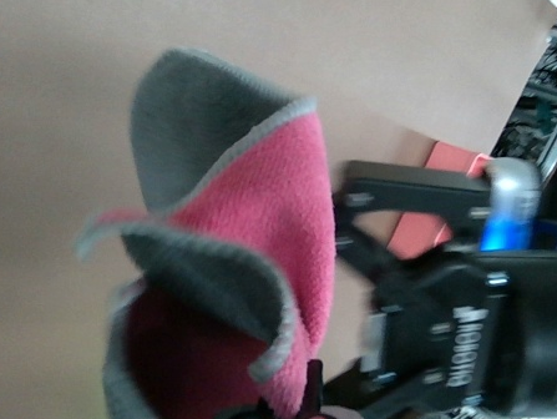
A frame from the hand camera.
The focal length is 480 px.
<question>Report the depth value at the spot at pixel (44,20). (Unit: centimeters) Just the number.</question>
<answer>45.0</answer>
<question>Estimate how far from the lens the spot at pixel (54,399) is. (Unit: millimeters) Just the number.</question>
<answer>644</answer>
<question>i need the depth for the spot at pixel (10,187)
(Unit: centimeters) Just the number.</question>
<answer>49.3</answer>
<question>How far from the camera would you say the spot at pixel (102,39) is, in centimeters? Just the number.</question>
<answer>48.8</answer>
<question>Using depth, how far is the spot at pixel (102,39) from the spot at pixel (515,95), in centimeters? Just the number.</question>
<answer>103.2</answer>
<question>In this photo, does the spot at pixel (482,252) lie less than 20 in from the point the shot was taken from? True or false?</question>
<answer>True</answer>
